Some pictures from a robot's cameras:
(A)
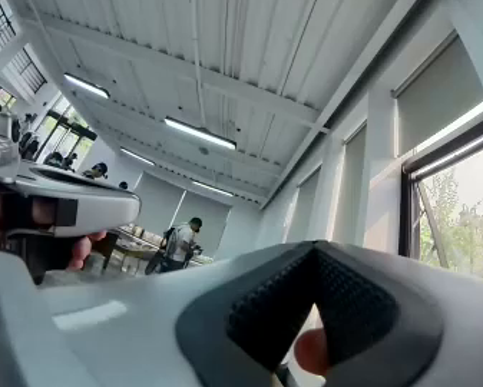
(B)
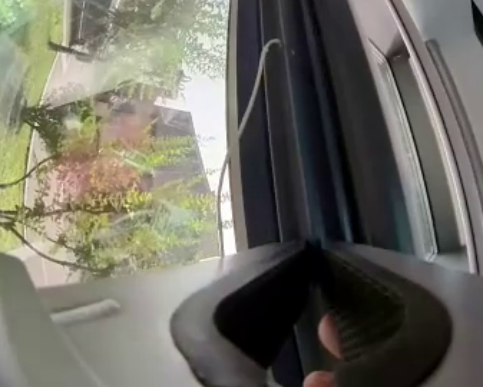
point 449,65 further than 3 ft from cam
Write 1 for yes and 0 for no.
0
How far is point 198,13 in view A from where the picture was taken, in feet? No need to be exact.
That's 5 ft.
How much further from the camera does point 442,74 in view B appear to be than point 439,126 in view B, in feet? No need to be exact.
1 ft, approximately.
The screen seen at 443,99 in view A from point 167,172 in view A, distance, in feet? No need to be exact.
About 18 ft.
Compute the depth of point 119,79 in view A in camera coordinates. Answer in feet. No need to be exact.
Estimated at 11 ft.
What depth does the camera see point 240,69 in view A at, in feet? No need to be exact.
It's 7 ft away.
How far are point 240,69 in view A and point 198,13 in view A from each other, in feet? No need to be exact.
About 2 ft apart.
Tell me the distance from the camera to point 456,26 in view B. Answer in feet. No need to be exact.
Roughly 1 ft from the viewpoint.
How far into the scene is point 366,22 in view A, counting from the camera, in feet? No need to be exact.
4 ft, roughly.
